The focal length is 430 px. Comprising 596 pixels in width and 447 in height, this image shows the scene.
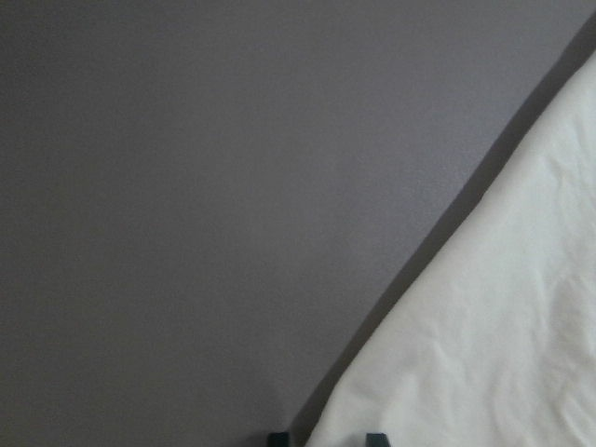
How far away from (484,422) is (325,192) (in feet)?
0.375

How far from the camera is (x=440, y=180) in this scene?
0.188 m

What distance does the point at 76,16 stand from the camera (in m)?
0.146

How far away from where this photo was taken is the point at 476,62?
0.661 feet

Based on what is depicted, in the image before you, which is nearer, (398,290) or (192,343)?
(192,343)

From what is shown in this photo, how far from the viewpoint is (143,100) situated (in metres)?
0.151

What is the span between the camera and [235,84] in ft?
0.532

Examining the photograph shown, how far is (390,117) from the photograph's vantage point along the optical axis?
0.183m

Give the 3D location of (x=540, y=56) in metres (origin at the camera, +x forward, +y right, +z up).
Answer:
(0.216, 0.121, 0.085)

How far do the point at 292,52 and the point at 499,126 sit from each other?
0.340 feet

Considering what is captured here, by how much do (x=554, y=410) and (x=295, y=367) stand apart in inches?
4.81

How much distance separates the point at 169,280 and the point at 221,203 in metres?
0.032

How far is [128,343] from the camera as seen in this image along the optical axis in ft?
0.461

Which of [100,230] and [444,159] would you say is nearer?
[100,230]

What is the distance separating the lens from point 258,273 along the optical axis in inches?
6.18

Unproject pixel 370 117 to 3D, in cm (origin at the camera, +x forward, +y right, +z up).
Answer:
(18.0, 3.0, 4.5)

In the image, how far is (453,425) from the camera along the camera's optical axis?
17.2cm

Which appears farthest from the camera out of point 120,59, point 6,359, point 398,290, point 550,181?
point 550,181

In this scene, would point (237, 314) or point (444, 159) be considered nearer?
point (237, 314)

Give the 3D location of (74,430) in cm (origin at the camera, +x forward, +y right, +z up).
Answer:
(13.3, -6.9, -6.3)

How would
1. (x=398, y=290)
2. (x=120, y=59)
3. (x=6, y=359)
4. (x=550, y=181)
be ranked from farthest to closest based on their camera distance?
(x=550, y=181) → (x=398, y=290) → (x=120, y=59) → (x=6, y=359)

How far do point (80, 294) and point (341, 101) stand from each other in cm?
11.9

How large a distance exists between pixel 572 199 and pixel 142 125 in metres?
0.198
